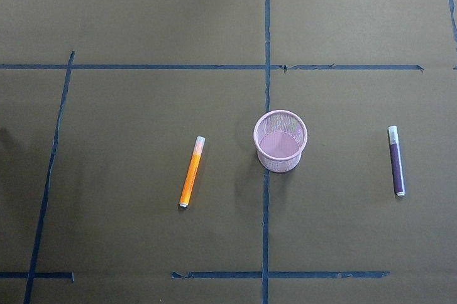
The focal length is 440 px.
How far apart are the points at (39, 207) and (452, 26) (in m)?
0.891
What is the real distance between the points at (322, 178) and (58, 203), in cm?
48.2
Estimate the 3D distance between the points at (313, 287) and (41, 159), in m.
0.552
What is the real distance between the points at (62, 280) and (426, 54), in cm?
80.8
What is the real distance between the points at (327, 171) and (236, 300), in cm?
27.6
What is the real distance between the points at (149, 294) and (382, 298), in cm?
39.3
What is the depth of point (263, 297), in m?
0.743
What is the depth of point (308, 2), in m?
0.956
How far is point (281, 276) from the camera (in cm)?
75.8
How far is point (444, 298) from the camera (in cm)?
74.6
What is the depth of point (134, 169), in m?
0.822
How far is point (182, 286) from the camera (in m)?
0.751
